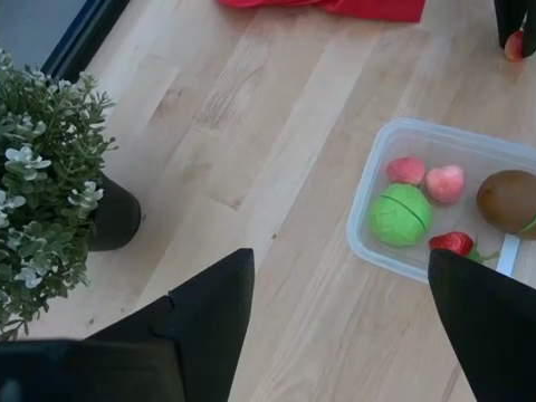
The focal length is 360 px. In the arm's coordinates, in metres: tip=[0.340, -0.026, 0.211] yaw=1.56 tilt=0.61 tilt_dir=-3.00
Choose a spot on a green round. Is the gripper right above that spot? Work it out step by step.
Green round: at (400, 216)
Spot straight below the gripper: (350, 288)
Gap right in the picture ≈ 0.042 m
Gap up in the picture ≈ 0.054 m
Picture right, in the arm's axes = (cos(yaw), sin(yaw)) = (cos(1.56), sin(1.56)) = (0.011, 1.000)
Picture up, in the arm's axes = (-sin(yaw), cos(yaw)) = (-1.000, 0.011)
Move = gap right × picture right + gap up × picture up = 0.042 × (0.011, 1.000) + 0.054 × (-1.000, 0.011) = (-0.054, 0.043) m
Target = tip + move = (0.340, -0.026) + (-0.054, 0.043) = (0.286, 0.017) m
Length of the move = √((-0.054)² + 0.043²) = 0.069 m
Lined up (within 0.02 m)? 0.069 ≥ 0.02, so no
